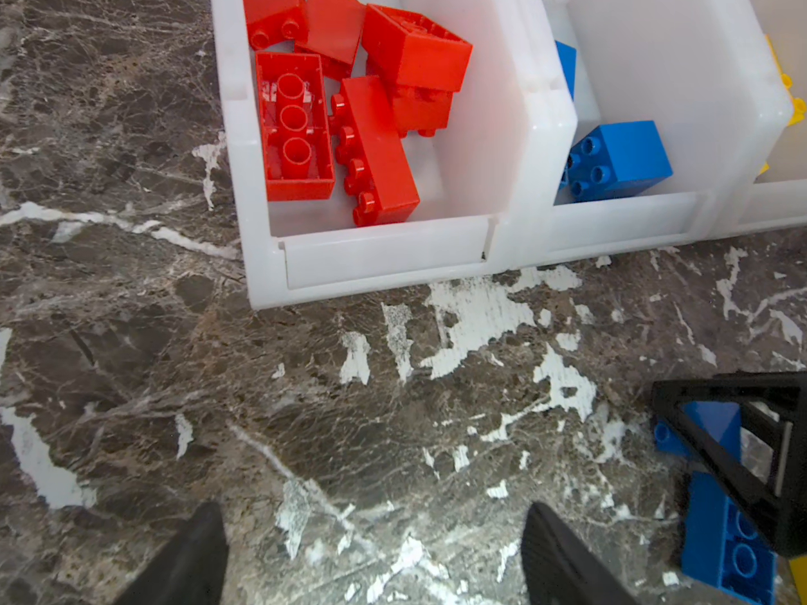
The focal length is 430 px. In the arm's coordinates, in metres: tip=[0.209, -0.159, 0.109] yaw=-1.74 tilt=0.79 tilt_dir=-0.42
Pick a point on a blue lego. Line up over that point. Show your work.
Blue lego: at (616, 161)
Going straight down, the gripper lands at: (310, 475)
Error right in the image ≈ 0.152 m
Error up in the image ≈ 0.142 m
Image right, in the arm's axes = (cos(yaw), sin(yaw)) = (cos(-1.74), sin(-1.74)) = (-0.168, -0.986)
Image up, in the arm's axes = (-sin(yaw), cos(yaw)) = (0.986, -0.168)
Move = error right × image right + error up × image up = 0.152 × (-0.168, -0.986) + 0.142 × (0.986, -0.168) = (0.114, -0.174) m
Goal = tip + move = (0.209, -0.159) + (0.114, -0.174) = (0.323, -0.333) m
Distance to move = √(0.114² + (-0.174)²) = 0.208 m
Already lined up (within 0.02 m)? 0.208 ≥ 0.02, so no
